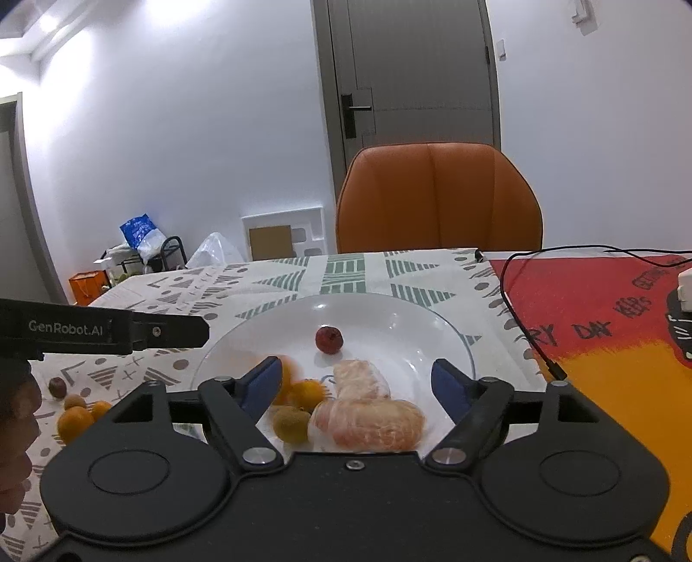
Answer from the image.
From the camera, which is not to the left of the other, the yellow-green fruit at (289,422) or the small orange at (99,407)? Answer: The yellow-green fruit
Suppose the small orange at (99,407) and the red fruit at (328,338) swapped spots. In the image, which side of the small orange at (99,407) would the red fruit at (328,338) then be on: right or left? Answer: Left
